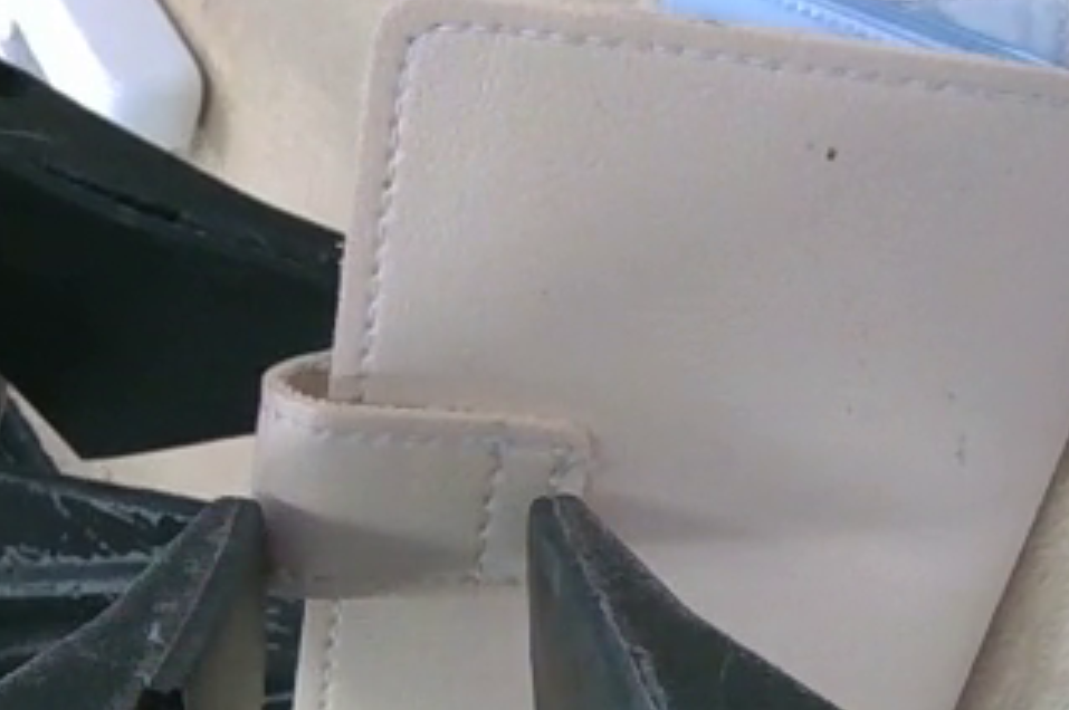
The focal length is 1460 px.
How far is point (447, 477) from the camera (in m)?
0.145
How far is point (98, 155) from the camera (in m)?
0.182
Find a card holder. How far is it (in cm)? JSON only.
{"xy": [742, 249], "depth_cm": 13.9}
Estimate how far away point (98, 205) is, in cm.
17.9
